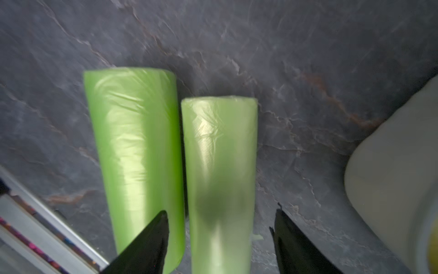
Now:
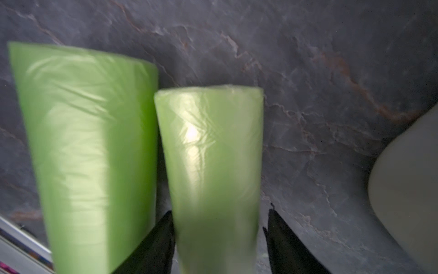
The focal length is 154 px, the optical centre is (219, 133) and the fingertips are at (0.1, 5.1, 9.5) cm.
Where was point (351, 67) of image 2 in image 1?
[326, 85]
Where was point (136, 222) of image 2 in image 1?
[167, 196]
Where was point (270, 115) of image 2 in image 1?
[264, 120]
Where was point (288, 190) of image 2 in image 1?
[279, 182]
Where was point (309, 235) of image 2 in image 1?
[298, 223]
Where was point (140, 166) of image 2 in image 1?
[167, 151]
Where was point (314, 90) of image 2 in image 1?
[298, 101]
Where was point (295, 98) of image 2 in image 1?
[283, 107]
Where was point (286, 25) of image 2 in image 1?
[275, 53]
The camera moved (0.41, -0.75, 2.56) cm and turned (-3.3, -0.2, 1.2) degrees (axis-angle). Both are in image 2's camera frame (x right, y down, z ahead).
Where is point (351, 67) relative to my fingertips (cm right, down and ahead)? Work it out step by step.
Same point in image 1: (326, 85)
Lens distortion: small
Corrected for the turn = (326, 85) rotated by (3.3, 0.2, -1.2) degrees = (328, 73)
Parallax in x = 328 − 351 = -23 px
Pixels from centre = 328 − 219 = 109 px
Depth = (focal length × move right − pixels from centre × move ahead) / parallax = (154 × 0.41 − 109 × 2.56) / (-23) = (63.14 − 279.04) / (-23) = -215.9 / (-23) = 9.4 cm
Right of the camera ≈ 8.1 cm
Down from the camera ≈ -3.8 cm
From the fingertips = (right, down, depth) − fingertips = (8.1, -3.8, 9.4) − (0.1, 5.1, 9.5) = (8.0, -8.9, -0.1) cm
Would closing now pinch that exact spot? no
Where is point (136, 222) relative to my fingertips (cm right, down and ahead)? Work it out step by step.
Same point in image 1: (167, 196)
Lens distortion: small
Corrected for the turn = (167, 196) rotated by (3.3, 0.2, -1.2) degrees = (170, 187)
Parallax in y = 187 − 222 = -35 px
Pixels from centre = 187 − 133 = 54 px
Depth = (focal length × move down − pixels from centre × move ahead) / parallax = (154 × (-0.75) − 54 × 2.56) / (-35) = (-115.5 − 138.24) / (-35) = -253.74 / (-35) = 7.2 cm
Right of the camera ≈ -3.9 cm
Down from the camera ≈ 3.9 cm
From the fingertips = (right, down, depth) − fingertips = (-3.9, 3.9, 7.2) − (0.1, 5.1, 9.5) = (-4.0, -1.2, -2.3) cm
Would closing now pinch that exact spot? no
